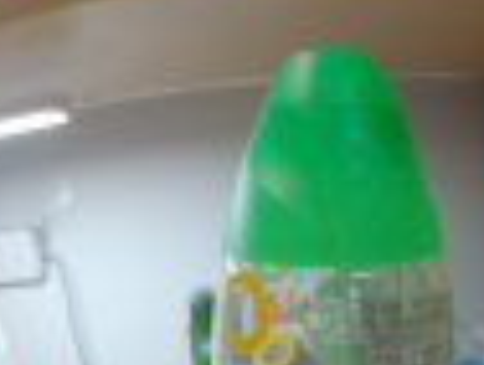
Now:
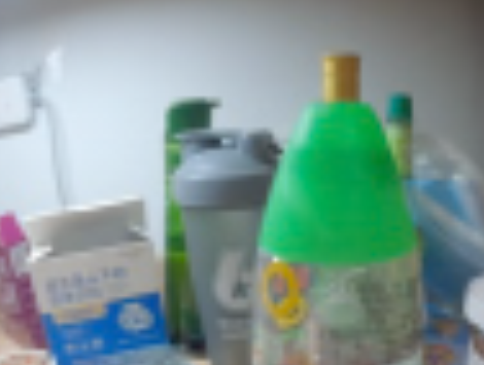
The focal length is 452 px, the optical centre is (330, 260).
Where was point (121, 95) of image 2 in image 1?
[135, 256]
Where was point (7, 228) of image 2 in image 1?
out of view
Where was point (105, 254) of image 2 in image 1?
out of view
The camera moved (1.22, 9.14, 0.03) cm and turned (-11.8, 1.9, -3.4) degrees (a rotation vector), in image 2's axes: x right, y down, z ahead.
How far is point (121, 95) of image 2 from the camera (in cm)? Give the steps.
Same point in image 1: (135, 256)
Lens distortion: too large to triangulate
Depth by eye ≈ 53.7 cm
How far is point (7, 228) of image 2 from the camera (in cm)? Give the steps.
Same point in image 1: out of view, so can't triangulate
Depth by eye ≈ 36.7 cm
